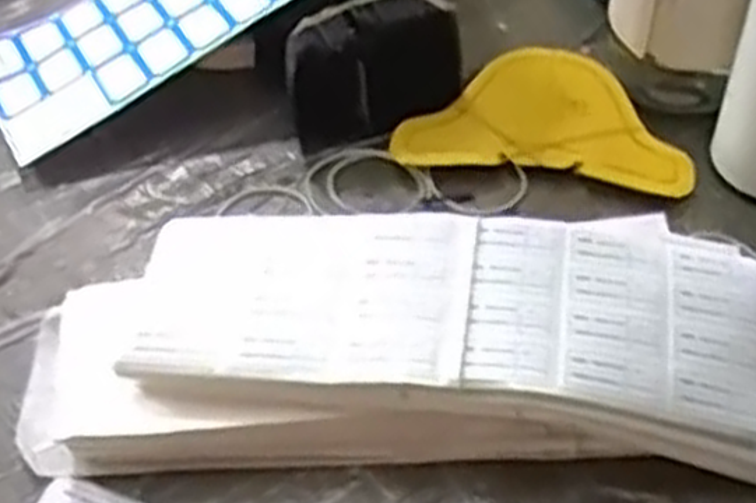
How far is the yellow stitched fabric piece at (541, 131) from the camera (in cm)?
57.5
